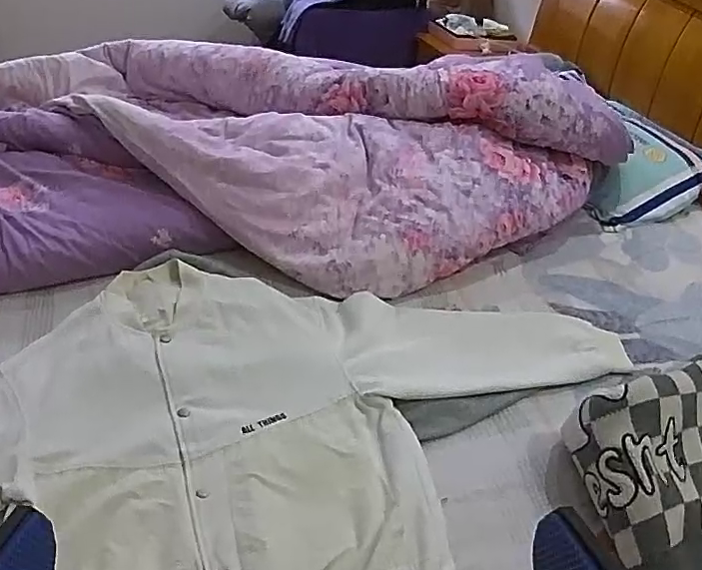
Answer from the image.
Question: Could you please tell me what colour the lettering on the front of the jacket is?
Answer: Black

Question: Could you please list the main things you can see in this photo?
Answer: Jacket, quilt, checkered garment, pillow, bed, headboard

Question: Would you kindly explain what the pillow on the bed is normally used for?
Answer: It is normally used to support a person's head while they rest or sleep.

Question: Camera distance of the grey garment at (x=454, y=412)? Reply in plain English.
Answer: 82.8 centimetres.

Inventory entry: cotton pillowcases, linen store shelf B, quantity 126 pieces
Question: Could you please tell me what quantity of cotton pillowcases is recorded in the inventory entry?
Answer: 126 pieces

